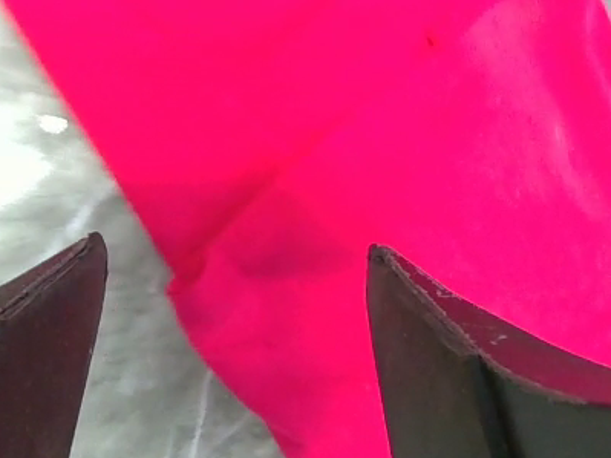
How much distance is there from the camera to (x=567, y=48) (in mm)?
310

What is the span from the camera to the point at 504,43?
293 millimetres

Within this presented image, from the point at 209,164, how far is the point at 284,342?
8.0 centimetres

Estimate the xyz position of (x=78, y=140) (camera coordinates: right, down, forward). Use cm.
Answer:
(-8.7, -3.4, 22.3)

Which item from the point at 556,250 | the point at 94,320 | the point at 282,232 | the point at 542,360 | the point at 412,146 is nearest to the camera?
the point at 542,360

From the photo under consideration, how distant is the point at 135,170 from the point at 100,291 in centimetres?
9.6

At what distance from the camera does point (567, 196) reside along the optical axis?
0.31m

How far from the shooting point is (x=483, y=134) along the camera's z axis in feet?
0.94

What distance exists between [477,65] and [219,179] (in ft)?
0.45

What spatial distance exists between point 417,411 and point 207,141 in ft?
0.52

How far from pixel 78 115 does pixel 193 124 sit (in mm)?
44

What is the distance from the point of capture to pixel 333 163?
0.26 metres

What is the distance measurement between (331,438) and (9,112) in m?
0.19

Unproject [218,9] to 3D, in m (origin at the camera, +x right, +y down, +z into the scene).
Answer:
(-0.035, -0.089, 0.236)

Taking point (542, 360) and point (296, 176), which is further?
point (296, 176)

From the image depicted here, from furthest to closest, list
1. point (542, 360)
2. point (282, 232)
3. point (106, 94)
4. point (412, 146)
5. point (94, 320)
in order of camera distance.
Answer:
point (412, 146)
point (282, 232)
point (106, 94)
point (94, 320)
point (542, 360)

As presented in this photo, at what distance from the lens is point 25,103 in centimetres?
21.4

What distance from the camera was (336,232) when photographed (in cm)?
26.1

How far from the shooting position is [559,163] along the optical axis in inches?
12.11

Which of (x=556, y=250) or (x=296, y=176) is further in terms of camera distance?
(x=556, y=250)

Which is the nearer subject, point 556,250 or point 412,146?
point 412,146

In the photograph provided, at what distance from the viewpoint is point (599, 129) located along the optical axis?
1.047ft

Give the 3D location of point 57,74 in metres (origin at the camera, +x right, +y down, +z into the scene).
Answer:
(-0.094, -0.058, 0.216)
